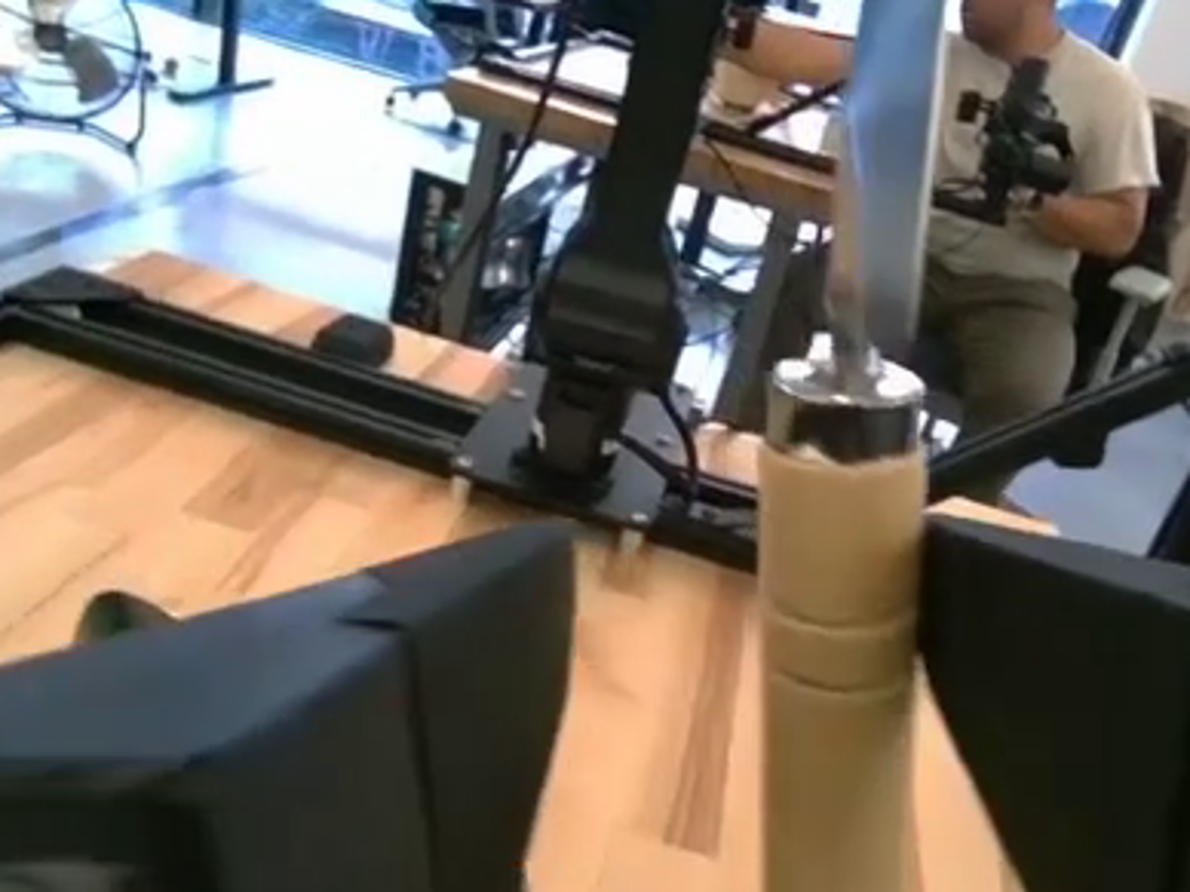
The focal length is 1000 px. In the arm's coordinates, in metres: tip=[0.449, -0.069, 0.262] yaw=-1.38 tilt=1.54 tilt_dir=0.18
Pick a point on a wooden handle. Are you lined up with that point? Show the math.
Wooden handle: at (838, 507)
Where the gripper would land if lowered straight down: (748, 565)
Gap right in the image ≈ 0.004 m
Gap up in the image ≈ -0.010 m (measured parallel to the ground, though from here the point appears above the landing spot)
Image right, in the arm's axes = (cos(yaw), sin(yaw)) = (cos(-1.38), sin(-1.38)) = (0.190, -0.982)
Image up, in the arm's axes = (-sin(yaw), cos(yaw)) = (0.982, 0.190)
Move = gap right * image right + gap up * image up = 0.004 * (0.190, -0.982) + (-0.010) * (0.982, 0.190) = (-0.009, -0.006) m
Goal = tip + move = (0.449, -0.069) + (-0.009, -0.006) = (0.440, -0.075) m
Distance to move = sqrt((-0.009)^2 + (-0.006)^2) = 0.011 m
Lined up (within 0.02 m)? 0.011 < 0.02, so yes
